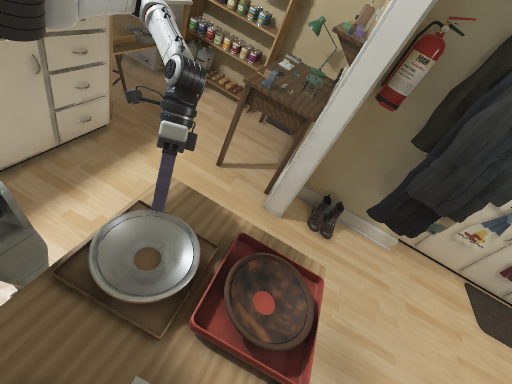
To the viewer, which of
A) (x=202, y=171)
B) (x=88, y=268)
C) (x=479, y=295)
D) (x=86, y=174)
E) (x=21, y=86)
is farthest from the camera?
(x=479, y=295)

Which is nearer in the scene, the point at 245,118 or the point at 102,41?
the point at 102,41

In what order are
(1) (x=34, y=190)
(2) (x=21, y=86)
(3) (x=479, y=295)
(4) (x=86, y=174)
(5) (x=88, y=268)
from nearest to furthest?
(5) (x=88, y=268) → (2) (x=21, y=86) → (1) (x=34, y=190) → (4) (x=86, y=174) → (3) (x=479, y=295)

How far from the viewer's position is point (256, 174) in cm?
225.0

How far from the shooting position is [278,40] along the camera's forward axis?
99.16 inches

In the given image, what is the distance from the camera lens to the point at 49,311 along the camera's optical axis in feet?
1.27

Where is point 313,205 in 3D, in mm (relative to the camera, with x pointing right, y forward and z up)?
(508, 2236, -119)

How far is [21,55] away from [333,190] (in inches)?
80.81

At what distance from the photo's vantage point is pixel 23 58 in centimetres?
115.5

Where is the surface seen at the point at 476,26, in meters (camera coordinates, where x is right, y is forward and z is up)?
(1.129, 1.296, 0.848)

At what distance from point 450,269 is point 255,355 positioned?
8.762 ft

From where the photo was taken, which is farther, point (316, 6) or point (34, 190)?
point (316, 6)

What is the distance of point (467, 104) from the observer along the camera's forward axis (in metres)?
1.39

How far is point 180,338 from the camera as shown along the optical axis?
42.7 cm

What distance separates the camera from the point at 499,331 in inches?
80.52

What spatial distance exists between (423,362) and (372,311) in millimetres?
393

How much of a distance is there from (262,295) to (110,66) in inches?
75.23

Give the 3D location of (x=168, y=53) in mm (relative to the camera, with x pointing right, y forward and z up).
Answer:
(-168, 487, 267)

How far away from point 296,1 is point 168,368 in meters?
2.89

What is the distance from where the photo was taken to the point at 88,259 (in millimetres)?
418

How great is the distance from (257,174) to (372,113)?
102.0cm

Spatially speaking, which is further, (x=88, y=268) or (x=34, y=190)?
(x=34, y=190)

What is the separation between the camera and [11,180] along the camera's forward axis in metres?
1.38
